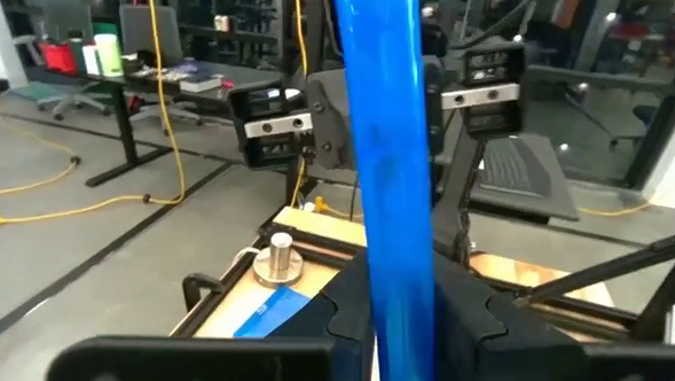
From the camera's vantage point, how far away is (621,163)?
3199mm

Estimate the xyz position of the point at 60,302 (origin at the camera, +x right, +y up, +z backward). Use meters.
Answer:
(-1.294, -0.523, -1.738)

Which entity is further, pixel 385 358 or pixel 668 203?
pixel 668 203

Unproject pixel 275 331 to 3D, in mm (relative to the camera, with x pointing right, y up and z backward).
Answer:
(-10, -23, -61)

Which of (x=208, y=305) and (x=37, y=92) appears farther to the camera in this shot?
(x=37, y=92)

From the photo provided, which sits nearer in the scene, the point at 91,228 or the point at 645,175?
the point at 91,228

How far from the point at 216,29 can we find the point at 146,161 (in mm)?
1460

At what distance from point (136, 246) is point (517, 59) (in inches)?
91.74

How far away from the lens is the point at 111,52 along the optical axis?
222.6 centimetres

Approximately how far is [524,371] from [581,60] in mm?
3904

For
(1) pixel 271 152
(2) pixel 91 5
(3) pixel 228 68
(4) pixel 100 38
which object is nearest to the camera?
(1) pixel 271 152

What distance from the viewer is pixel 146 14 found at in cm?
329.9

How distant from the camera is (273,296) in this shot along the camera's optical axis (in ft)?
2.263

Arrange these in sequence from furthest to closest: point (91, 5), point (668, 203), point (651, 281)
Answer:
1. point (91, 5)
2. point (668, 203)
3. point (651, 281)

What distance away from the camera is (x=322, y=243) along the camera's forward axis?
2.726 ft

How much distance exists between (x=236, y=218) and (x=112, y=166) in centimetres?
129.3

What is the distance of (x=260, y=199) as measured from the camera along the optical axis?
2725 millimetres

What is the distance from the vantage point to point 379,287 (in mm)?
75

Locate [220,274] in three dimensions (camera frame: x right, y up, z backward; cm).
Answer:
(-62.3, -45.1, -198.5)

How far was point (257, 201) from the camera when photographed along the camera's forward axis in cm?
268.6

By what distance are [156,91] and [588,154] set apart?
3.528 metres

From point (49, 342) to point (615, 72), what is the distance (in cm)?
416.2

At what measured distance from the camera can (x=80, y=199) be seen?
2.543 m
